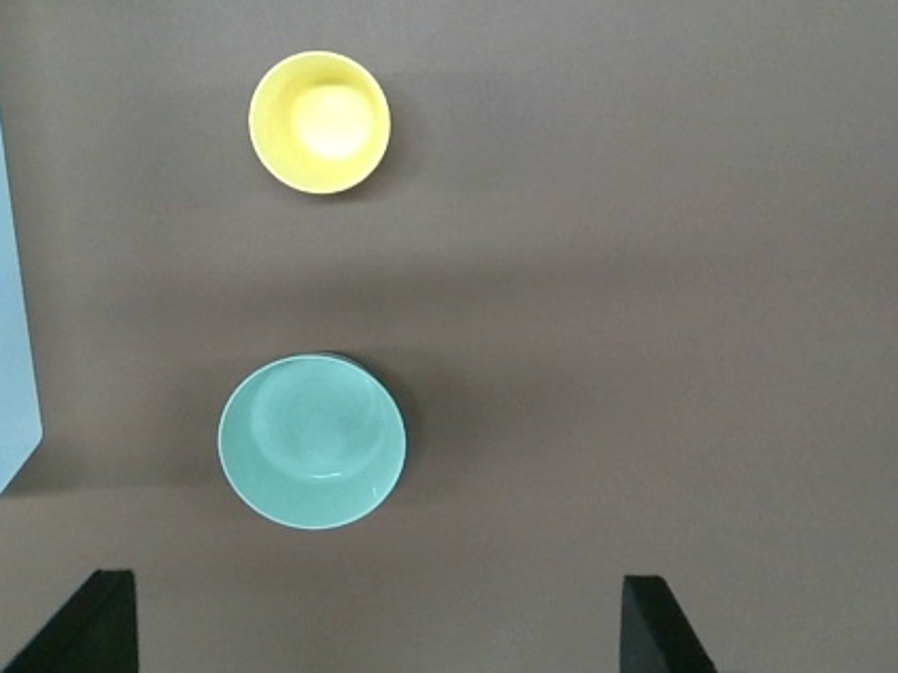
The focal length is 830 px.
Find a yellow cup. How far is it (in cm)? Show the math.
Position in the image: (317, 109)
Endpoints: (319, 52), (319, 192)
Apparent span = 192 − 52 = 140 px
Real span ≈ 8.5 cm
Depth = focal length × real span / apparent span = 830 × 8.5 / 140 = 50.4 cm
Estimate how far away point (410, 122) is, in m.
0.53
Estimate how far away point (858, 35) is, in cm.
53.1
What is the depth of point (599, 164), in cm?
54.3
